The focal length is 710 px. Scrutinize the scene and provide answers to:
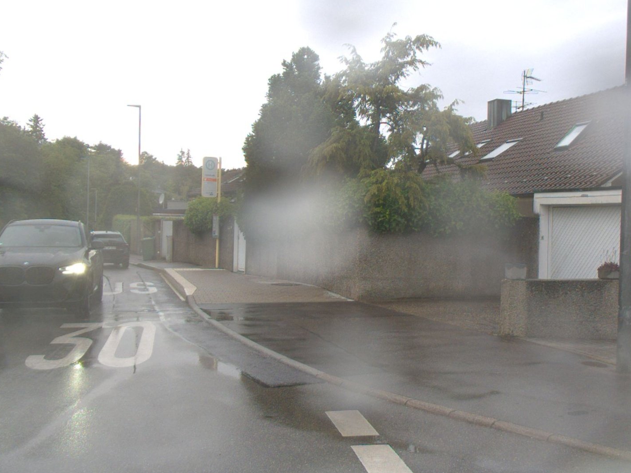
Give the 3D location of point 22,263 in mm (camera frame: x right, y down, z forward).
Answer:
(-4775, 426, 11996)

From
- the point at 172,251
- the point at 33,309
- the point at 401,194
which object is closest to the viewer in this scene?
the point at 33,309

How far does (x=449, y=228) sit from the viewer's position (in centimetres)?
1524

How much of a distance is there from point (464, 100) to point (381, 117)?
6.14ft

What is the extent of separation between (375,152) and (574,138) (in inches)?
317

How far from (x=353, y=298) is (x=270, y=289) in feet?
6.82

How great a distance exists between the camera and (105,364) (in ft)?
27.5

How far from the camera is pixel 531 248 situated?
53.2ft

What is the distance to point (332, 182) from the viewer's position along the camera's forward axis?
16.2 metres

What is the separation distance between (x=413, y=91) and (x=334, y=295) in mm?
4850

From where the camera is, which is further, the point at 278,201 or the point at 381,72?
the point at 278,201

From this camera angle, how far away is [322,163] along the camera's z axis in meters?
15.5

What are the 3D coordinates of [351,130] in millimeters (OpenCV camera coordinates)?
(805, -2252, 15935)

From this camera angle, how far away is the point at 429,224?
15.3m

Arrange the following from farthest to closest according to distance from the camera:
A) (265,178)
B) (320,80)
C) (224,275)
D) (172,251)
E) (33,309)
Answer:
(172,251) > (224,275) > (320,80) > (265,178) > (33,309)

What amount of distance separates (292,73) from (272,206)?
350 cm

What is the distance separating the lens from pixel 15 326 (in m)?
11.9

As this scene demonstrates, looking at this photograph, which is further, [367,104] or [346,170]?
[346,170]

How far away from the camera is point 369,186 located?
49.7 ft

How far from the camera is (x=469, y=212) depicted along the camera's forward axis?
15.3 meters

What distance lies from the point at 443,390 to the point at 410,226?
341 centimetres

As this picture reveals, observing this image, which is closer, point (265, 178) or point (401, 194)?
point (401, 194)

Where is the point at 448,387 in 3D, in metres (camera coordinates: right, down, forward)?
(2.87, 3.11, 15.33)
